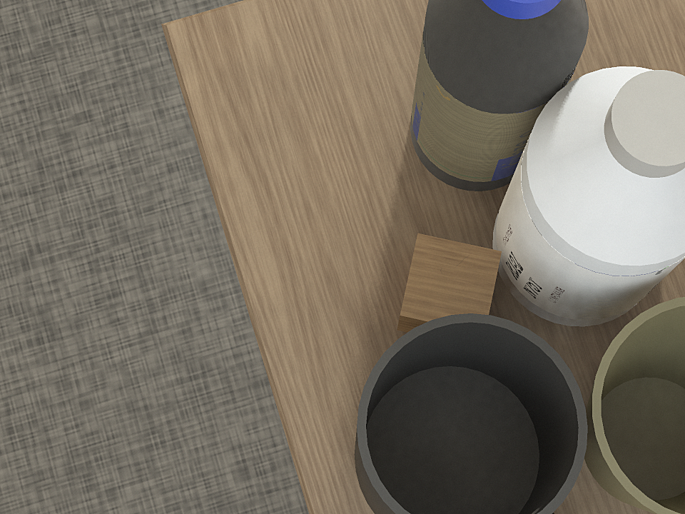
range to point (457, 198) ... 61.7 centimetres.
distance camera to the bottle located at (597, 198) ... 47.8 centimetres.
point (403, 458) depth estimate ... 59.1 centimetres.
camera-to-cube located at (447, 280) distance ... 57.6 centimetres.
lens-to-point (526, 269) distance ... 56.1 centimetres.
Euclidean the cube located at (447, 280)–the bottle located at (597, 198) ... 11.0 centimetres.
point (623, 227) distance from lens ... 48.1 centimetres.
